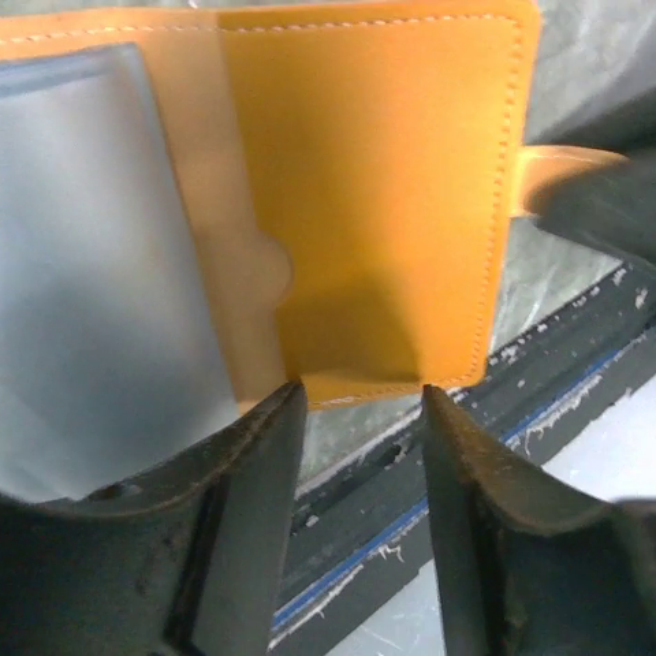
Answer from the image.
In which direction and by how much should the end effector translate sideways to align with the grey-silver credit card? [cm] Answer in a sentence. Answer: Laterally, the grey-silver credit card lies away from the gripper tips by 6.7 centimetres to the left.
